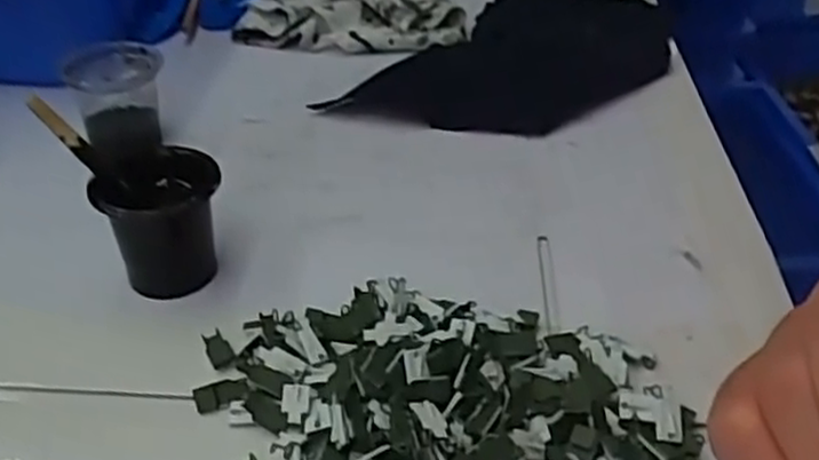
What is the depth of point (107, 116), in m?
0.314
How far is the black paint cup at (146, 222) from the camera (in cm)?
26.1
